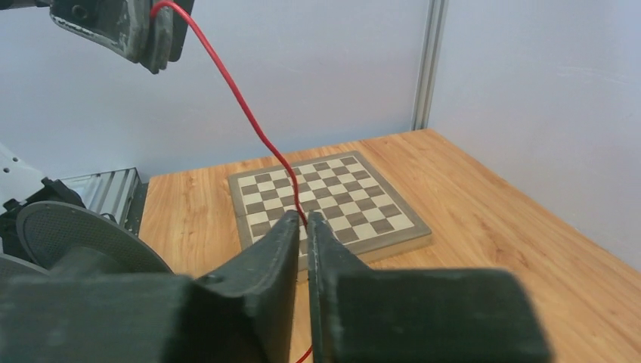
Query: Where does the checkerboard at pixel (326, 197) sit laterally compared with the fingertips (cm)?
Result: right by 2.1 cm
